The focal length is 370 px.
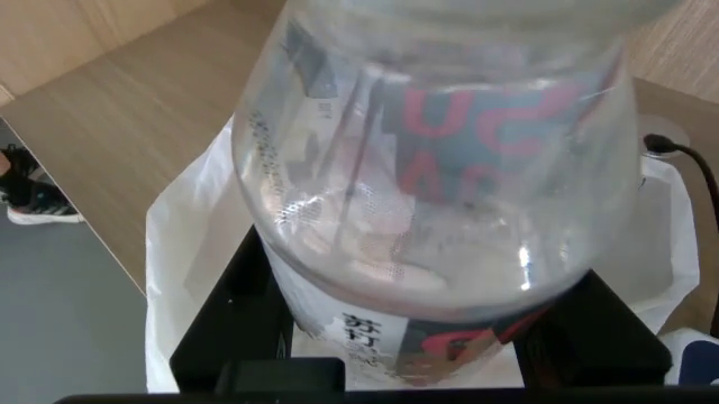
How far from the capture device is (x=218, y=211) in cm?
26.3

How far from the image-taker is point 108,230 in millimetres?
318

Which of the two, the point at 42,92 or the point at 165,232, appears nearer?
the point at 165,232

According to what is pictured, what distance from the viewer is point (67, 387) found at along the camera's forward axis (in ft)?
2.916

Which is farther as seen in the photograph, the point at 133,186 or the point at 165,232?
the point at 133,186

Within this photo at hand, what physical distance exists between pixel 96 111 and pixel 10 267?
1.087 metres

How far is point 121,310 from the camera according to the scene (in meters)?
1.014

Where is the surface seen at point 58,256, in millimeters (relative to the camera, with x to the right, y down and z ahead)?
(-947, 177, 1138)

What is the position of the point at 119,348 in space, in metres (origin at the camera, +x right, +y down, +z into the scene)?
(-0.627, 0.390, 0.945)

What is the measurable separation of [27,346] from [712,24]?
1456mm

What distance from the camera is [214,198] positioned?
0.260m

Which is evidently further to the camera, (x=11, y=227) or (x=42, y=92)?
(x=11, y=227)

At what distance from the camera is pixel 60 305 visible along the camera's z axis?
1029 mm

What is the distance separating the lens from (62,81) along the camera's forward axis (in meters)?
0.460

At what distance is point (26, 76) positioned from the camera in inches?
17.06

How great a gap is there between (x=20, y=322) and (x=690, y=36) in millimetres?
1495

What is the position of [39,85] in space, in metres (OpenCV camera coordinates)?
(-0.396, -0.143, 0.448)

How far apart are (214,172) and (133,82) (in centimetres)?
29.7

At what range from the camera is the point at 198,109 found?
0.420 m

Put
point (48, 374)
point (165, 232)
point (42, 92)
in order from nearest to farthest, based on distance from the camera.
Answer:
1. point (165, 232)
2. point (42, 92)
3. point (48, 374)

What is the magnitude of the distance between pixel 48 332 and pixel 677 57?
1.404 metres

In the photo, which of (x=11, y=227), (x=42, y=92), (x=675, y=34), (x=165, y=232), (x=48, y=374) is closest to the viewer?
(x=165, y=232)

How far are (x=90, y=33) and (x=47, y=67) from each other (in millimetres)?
67
